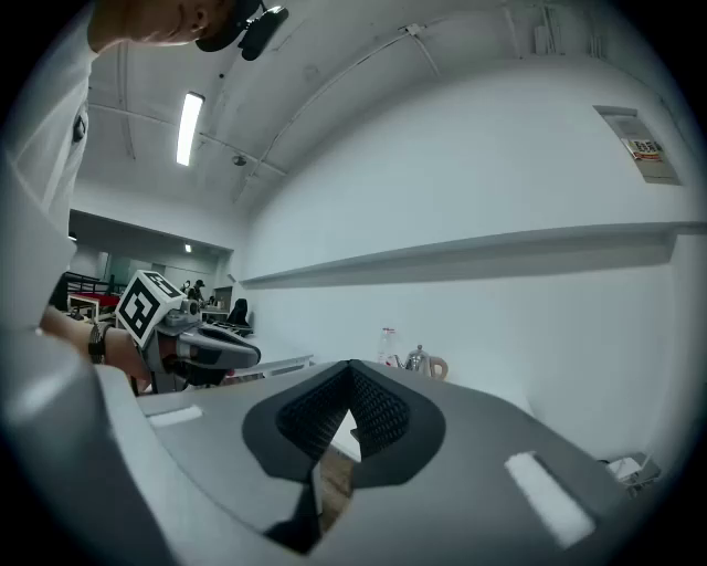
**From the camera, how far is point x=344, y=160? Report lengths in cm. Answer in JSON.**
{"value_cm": 135.0}

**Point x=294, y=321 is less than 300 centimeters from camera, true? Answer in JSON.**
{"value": true}

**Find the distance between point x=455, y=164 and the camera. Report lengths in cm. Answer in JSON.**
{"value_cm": 69.9}

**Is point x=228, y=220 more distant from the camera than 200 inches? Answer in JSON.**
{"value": false}

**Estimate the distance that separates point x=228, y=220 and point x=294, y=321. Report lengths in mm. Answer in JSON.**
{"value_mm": 3233}

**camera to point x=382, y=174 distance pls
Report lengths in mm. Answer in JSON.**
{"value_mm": 1018}

